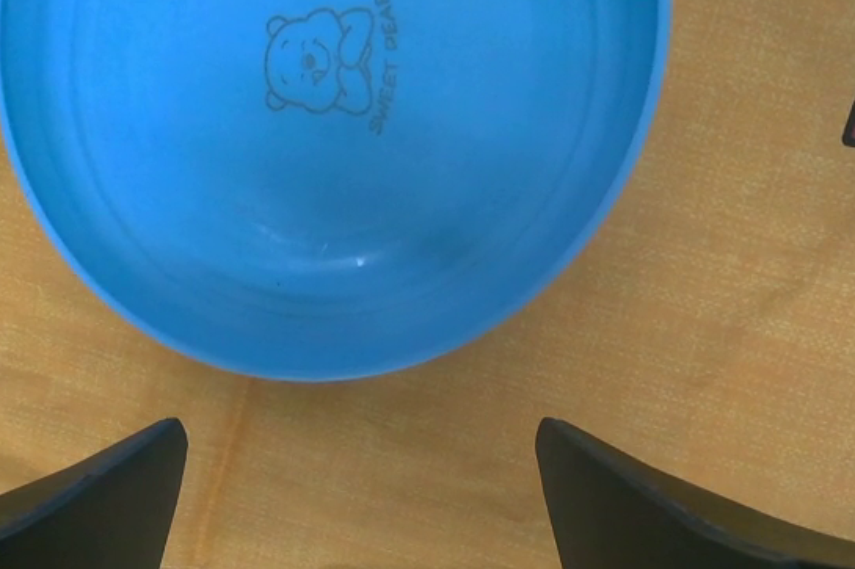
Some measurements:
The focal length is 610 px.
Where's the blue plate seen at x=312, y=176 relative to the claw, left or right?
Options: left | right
left
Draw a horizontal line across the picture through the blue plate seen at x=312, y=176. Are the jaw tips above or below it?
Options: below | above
below
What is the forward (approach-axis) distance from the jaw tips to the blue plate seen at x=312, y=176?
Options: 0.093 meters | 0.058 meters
0.093 meters
